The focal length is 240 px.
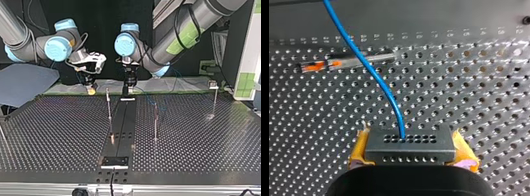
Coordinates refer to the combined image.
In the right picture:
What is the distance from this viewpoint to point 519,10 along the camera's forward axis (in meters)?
0.280

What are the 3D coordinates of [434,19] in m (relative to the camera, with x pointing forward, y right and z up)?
(0.312, 0.044, 0.098)

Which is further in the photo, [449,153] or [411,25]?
[411,25]

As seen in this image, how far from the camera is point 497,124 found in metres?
0.315

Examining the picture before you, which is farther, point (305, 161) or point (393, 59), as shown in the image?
point (305, 161)

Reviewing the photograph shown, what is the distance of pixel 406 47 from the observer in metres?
0.331

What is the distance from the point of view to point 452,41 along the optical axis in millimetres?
311

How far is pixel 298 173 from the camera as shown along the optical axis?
17.41 inches

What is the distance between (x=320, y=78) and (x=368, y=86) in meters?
0.078

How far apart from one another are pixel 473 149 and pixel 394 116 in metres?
0.121

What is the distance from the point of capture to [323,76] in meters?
0.382

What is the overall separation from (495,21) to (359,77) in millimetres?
197

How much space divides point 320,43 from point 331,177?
0.223m

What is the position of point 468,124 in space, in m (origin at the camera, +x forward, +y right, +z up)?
(0.327, 0.093, -0.036)

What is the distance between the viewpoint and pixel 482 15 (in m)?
0.294

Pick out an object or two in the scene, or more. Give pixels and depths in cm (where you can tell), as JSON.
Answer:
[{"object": "connector", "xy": [410, 143], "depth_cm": 12.0}, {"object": "orange-marked post", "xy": [354, 60]}, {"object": "blue cable", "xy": [367, 68]}]

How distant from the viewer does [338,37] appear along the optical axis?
1.179 ft

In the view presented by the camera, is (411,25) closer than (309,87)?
Yes
